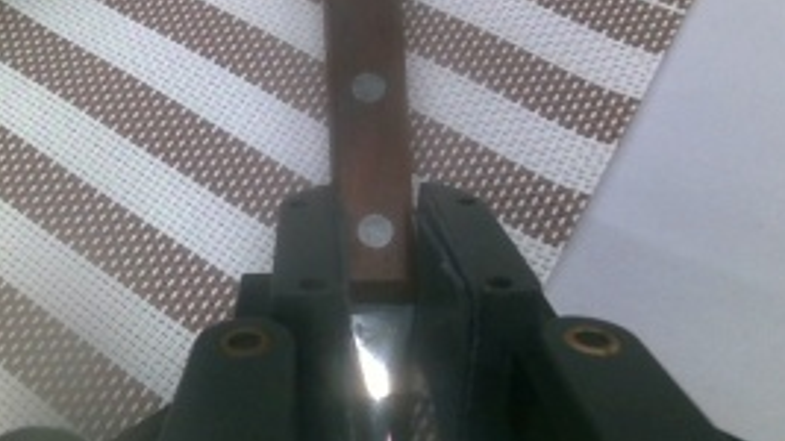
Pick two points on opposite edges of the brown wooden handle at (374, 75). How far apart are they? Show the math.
True span ~ 1.2 cm
Edges: (327, 79), (403, 74)
Apparent span = sqrt((403 - 327)**2 + (79 - 74)**2) = 76 px
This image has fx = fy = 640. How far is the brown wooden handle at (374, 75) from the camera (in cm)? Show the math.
Distance = focal length * true span / apparent span = 640 * 1.2 / 76 = 10.1 cm
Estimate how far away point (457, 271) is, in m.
0.07
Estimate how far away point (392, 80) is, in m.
0.10
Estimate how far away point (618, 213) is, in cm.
11.0
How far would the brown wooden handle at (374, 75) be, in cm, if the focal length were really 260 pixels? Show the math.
Distance = focal length * true span / apparent span = 260 * 1.2 / 76 = 4.1 cm
